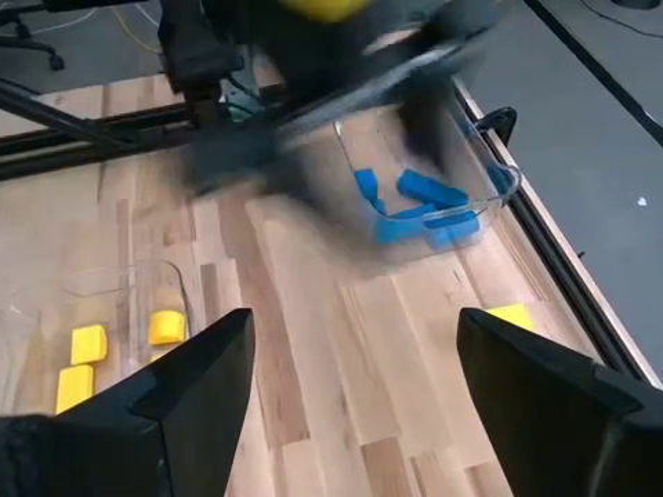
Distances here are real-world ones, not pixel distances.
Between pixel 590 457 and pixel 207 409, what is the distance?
58 mm

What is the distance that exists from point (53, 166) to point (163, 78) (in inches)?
9.36

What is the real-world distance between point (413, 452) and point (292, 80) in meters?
0.371

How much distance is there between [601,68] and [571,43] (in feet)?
0.718

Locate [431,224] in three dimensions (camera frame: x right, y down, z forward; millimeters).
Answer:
(115, -28, 520)

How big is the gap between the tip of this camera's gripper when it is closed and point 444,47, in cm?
16.8

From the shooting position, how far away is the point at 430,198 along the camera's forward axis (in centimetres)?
58.8

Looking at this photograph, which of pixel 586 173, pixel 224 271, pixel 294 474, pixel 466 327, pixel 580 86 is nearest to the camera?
pixel 466 327

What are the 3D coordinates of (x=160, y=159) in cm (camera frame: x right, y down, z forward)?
(-25.3, -13.2, 65.6)

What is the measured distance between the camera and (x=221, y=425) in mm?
81

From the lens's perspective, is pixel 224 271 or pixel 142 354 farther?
pixel 224 271

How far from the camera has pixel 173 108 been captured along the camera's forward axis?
0.688 m

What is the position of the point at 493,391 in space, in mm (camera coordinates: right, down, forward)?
(32, 28, 89)

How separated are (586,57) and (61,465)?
265.5cm

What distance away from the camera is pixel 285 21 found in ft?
0.605

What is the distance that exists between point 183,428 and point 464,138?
0.668m

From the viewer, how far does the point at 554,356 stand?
0.258 feet

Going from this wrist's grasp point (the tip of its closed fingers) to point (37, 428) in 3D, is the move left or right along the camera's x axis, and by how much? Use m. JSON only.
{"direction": "left", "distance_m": 0.032}

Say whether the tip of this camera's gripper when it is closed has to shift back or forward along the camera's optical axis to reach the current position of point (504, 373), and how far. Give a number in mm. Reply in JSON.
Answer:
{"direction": "back", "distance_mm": 25}

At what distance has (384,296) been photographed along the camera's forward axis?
52.8cm

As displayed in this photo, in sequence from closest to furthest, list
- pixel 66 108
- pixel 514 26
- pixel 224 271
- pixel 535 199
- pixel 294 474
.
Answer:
pixel 294 474 < pixel 224 271 < pixel 535 199 < pixel 66 108 < pixel 514 26

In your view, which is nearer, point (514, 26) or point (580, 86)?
point (580, 86)

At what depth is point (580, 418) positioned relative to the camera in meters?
0.065

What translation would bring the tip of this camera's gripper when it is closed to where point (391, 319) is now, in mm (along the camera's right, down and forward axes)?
(60, 62, 402)

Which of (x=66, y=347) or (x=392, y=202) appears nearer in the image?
(x=66, y=347)

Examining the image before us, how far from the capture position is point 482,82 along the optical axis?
2083mm

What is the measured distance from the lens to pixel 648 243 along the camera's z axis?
1.589m
